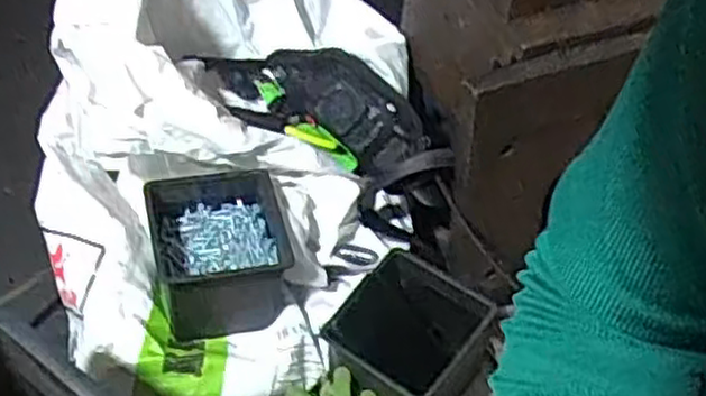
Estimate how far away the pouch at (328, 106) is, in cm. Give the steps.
Edges: (184, 56), (410, 158)
Physical size ≈ 26.3 cm
Apparent size = √((410 − 184)² + (158 − 56)²) = 248 px
Focal length ≈ 850 px
Depth = focal length × physical size / apparent size = 850 × 26.3 / 248 = 90.1 cm
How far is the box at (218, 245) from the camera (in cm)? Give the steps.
Edges: (210, 174), (237, 333)
Physical size ≈ 16.7 cm
Apparent size = √((237 − 210)² + (333 − 174)²) = 161 px
Depth = focal length × physical size / apparent size = 850 × 16.7 / 161 = 88.2 cm
